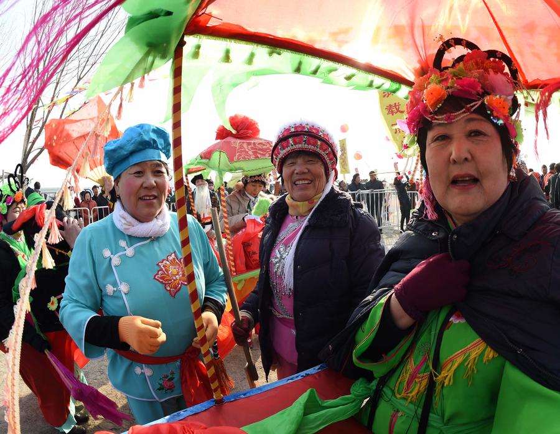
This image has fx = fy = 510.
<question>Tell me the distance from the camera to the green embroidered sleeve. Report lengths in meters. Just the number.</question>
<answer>1.33</answer>
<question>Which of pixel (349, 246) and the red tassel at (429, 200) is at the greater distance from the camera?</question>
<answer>pixel (349, 246)</answer>
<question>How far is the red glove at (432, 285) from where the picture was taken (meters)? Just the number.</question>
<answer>1.23</answer>
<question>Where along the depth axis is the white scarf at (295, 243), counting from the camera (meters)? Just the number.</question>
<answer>1.90</answer>
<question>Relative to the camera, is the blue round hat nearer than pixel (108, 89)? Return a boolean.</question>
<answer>False</answer>
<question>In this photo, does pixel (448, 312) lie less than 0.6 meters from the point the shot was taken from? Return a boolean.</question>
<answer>False</answer>
